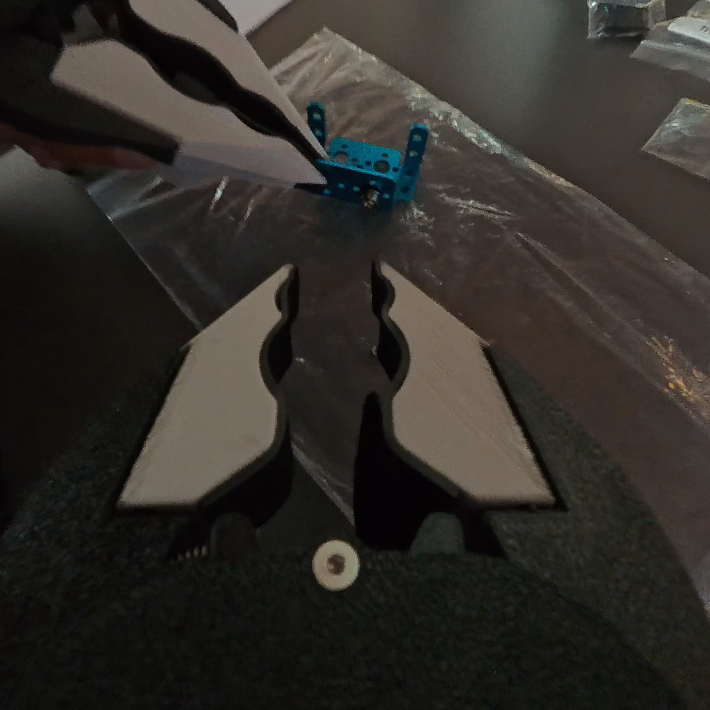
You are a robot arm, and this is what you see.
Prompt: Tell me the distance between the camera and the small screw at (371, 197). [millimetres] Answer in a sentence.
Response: Seen from the camera, the small screw at (371, 197) lies at a depth of 172 mm.

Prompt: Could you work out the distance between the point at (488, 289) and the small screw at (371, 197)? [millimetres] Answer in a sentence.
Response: Taking depth into account, the point at (488, 289) and the small screw at (371, 197) are 66 mm apart.

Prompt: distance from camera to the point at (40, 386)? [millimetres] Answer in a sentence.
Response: Seen from the camera, the point at (40, 386) lies at a depth of 185 mm.

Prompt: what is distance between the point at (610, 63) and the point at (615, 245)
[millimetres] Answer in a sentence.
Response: The straight-line distance between the point at (610, 63) and the point at (615, 245) is 112 mm.

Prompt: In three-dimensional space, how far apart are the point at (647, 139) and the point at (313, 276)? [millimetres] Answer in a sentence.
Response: As the crow flies, the point at (647, 139) to the point at (313, 276) is 175 mm.

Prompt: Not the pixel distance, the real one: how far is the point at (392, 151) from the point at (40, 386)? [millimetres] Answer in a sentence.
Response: Taking depth into account, the point at (392, 151) and the point at (40, 386) are 200 mm apart.

